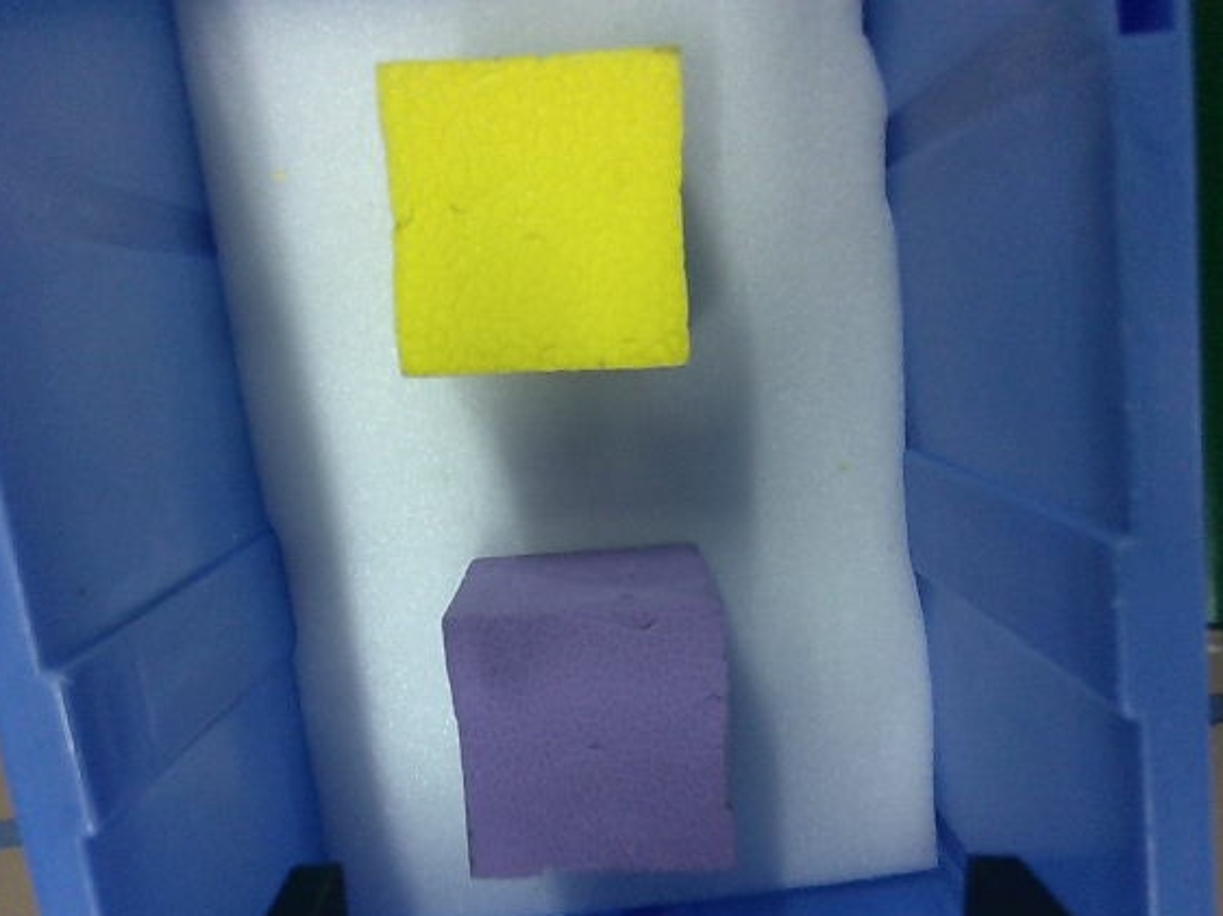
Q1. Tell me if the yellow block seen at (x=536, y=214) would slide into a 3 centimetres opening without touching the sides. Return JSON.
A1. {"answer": false}

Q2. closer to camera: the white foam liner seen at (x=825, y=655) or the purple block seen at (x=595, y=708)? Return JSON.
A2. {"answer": "purple block"}

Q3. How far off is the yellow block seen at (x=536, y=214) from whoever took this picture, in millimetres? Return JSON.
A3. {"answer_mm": 196}

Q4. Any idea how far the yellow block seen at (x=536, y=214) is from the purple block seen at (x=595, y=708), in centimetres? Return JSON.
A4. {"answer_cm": 10.2}

